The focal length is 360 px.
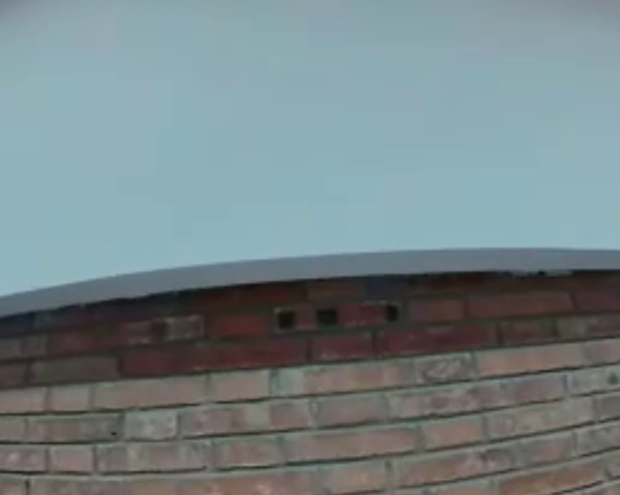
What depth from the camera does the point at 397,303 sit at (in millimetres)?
643

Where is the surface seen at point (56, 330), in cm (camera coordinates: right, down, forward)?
(-52.9, 13.9, 69.7)

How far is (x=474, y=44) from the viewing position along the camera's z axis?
748 mm

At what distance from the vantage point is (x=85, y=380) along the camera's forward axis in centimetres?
64.0

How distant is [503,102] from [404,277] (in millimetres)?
404

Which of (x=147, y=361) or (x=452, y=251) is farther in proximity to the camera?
(x=147, y=361)

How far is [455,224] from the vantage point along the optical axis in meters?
0.549

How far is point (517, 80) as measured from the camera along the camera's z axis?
0.692m

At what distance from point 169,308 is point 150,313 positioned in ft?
0.132

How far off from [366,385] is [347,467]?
144 mm

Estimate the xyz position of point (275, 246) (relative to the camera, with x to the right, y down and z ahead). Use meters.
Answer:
(-0.052, -0.002, 0.558)

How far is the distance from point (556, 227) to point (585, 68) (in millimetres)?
495

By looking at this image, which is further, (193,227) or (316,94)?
(316,94)

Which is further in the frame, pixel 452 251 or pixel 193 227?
pixel 193 227

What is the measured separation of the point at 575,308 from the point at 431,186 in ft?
1.295

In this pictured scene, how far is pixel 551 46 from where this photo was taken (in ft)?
2.446

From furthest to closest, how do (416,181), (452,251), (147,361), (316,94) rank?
1. (316,94)
2. (147,361)
3. (416,181)
4. (452,251)

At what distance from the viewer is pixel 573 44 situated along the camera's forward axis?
0.753m

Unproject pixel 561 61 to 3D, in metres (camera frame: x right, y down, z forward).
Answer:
(0.544, -0.473, 0.722)

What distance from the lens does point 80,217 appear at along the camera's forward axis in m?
0.633

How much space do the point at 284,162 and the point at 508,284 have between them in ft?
1.543

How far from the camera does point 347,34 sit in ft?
2.566

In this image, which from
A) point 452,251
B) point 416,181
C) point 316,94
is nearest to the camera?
point 452,251
